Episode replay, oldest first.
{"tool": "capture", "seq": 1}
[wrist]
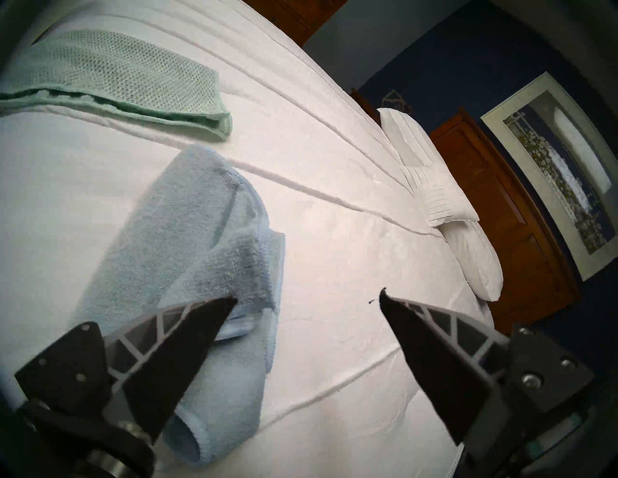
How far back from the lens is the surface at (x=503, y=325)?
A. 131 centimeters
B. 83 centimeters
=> A
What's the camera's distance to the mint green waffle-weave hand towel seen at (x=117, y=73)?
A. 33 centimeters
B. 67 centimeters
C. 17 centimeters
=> C
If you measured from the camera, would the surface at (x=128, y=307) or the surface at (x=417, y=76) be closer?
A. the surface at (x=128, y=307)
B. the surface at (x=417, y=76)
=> A
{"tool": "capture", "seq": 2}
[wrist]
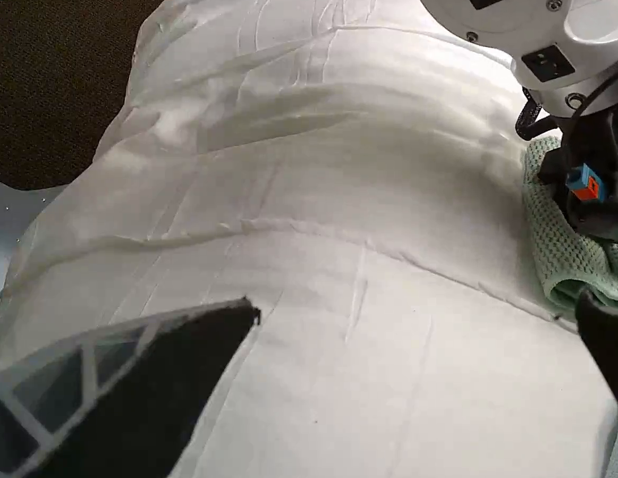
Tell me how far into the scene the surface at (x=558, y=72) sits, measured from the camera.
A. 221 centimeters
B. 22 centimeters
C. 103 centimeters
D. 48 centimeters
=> B
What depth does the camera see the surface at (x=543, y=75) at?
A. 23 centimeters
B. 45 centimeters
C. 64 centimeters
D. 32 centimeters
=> A
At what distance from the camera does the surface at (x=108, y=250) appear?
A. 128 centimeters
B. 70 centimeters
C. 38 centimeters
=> C
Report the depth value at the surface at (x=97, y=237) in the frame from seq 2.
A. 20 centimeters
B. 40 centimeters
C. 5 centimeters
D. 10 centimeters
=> B
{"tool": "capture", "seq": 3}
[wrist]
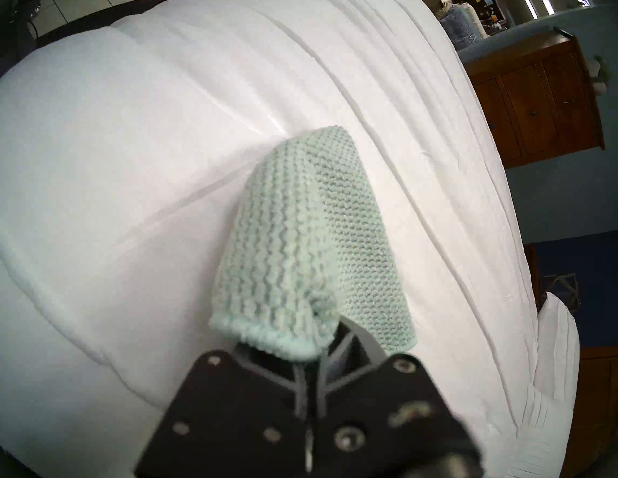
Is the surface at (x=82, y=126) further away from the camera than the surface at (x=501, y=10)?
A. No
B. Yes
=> A
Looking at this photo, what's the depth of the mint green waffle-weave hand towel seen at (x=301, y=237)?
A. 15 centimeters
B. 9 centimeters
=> B
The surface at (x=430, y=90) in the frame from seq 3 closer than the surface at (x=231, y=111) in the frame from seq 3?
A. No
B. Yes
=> A
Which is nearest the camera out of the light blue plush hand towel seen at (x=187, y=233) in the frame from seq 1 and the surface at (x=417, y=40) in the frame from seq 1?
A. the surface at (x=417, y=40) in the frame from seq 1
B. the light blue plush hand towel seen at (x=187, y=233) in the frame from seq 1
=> B
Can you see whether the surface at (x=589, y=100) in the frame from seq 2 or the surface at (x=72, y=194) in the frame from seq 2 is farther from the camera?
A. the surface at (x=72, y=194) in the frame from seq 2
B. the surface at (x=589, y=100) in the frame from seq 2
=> A
